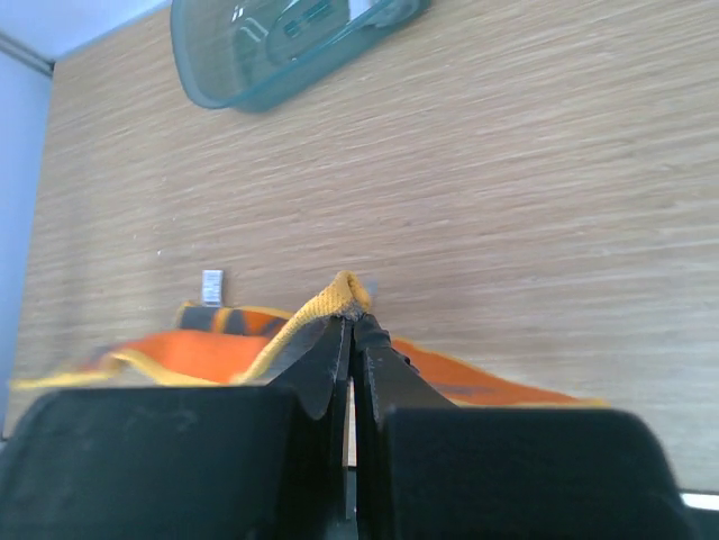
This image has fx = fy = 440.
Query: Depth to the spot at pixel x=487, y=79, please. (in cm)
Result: 45.7 centimeters
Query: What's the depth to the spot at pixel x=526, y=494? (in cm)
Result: 3.0 centimeters
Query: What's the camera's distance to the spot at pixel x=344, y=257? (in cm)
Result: 49.2 centimeters
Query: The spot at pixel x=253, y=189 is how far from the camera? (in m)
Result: 0.567 meters
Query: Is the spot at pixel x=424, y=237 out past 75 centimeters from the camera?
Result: no
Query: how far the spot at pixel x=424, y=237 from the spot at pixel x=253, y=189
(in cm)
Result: 24.3 centimeters
